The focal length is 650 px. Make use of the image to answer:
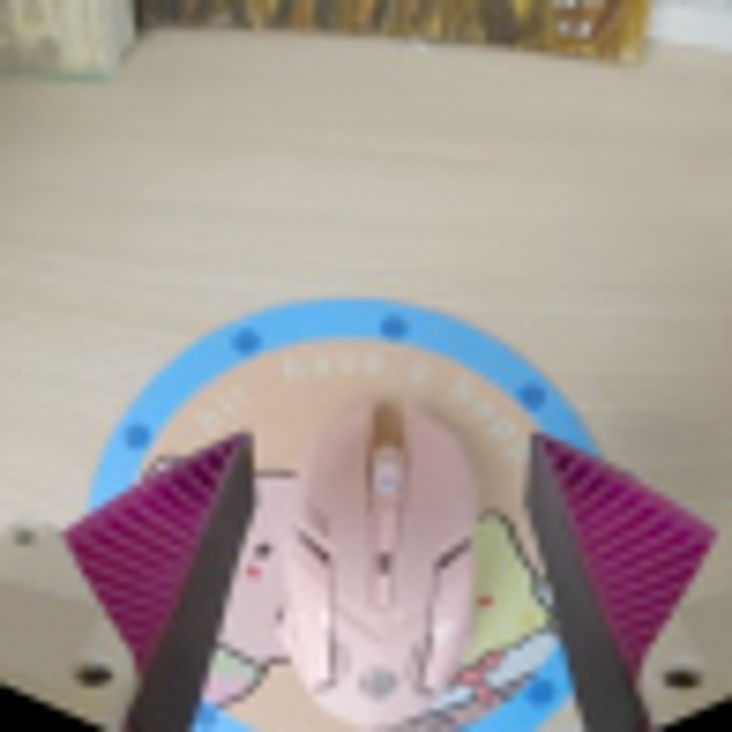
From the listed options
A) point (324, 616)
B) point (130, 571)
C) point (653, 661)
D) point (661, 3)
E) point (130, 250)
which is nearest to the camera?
point (653, 661)

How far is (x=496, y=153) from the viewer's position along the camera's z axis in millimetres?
343

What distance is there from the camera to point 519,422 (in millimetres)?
276

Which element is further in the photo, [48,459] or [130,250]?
[130,250]

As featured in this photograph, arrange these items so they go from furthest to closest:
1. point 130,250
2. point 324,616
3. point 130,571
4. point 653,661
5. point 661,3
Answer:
point 661,3 → point 130,250 → point 324,616 → point 130,571 → point 653,661

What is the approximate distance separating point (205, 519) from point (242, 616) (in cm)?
13.6

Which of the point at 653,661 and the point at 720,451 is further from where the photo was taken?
the point at 720,451

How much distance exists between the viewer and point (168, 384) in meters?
0.28

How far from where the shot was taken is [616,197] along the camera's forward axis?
0.33 metres

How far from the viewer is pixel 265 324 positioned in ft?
0.96

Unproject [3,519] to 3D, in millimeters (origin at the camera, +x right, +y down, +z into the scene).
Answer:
(-155, 77, 249)

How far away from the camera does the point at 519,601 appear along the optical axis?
0.24 m

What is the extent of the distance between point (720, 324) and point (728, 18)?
0.841 ft

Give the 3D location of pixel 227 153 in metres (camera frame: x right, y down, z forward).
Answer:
(-0.077, -0.114, 0.339)

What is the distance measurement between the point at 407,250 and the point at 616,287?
0.348ft

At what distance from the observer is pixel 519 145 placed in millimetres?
345

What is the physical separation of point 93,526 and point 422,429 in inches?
6.43

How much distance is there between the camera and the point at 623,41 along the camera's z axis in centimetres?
35.7

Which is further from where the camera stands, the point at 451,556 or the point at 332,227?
the point at 332,227

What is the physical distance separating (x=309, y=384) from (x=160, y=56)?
0.25 metres

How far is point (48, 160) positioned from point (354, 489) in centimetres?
26.0

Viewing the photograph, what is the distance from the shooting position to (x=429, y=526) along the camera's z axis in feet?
0.73

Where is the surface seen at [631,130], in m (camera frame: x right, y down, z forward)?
(0.162, -0.135, 0.354)
